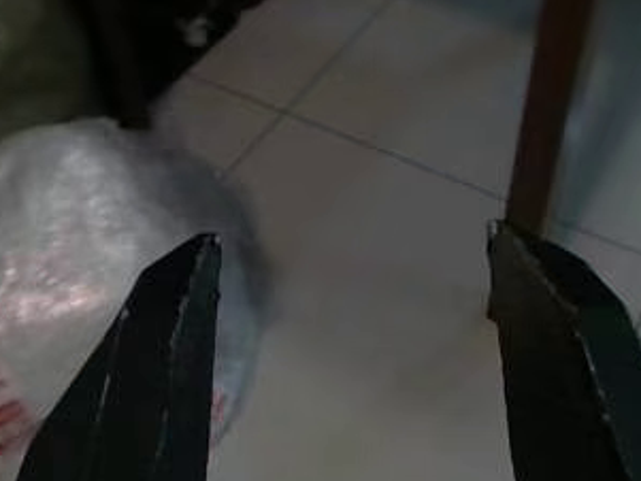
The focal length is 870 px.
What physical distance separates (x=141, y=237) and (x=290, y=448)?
0.29 m

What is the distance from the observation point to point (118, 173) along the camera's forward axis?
82.1cm

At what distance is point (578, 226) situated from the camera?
1.09 m

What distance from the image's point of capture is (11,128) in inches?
35.47

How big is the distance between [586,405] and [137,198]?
0.76 metres

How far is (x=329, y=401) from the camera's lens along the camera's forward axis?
3.173 ft

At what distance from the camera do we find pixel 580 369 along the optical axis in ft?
0.28

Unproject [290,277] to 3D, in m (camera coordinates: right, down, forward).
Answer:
(-0.037, 0.043, 1.072)

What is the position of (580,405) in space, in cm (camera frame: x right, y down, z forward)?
(2.4, 1.5, 8.4)

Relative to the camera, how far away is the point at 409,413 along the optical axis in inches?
37.47

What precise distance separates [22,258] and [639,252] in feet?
2.31

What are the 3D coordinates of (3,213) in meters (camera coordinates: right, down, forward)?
(-0.289, -0.024, 0.789)

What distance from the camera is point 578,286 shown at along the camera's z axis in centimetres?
9.4

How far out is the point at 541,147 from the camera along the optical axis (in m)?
0.82

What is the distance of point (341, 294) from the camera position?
1051 mm

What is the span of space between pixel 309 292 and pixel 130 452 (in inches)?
38.67

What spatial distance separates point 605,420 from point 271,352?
0.94 metres
